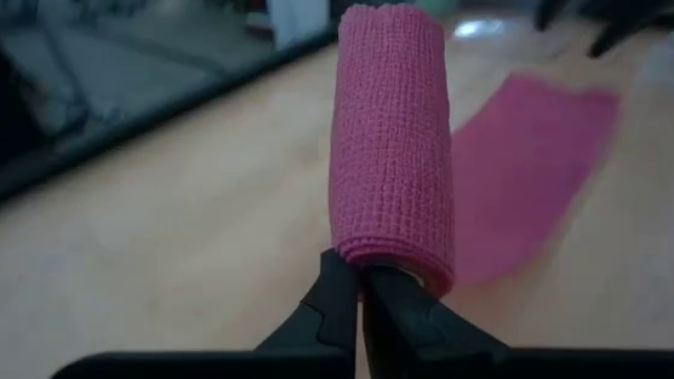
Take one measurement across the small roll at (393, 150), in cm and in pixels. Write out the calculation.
True size ~ 3.8 cm
Edges: (331, 150), (450, 150)
Apparent size = 450 - 331 = 119 px
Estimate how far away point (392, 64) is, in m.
0.132
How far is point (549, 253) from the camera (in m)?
0.236
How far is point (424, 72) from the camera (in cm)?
13.4
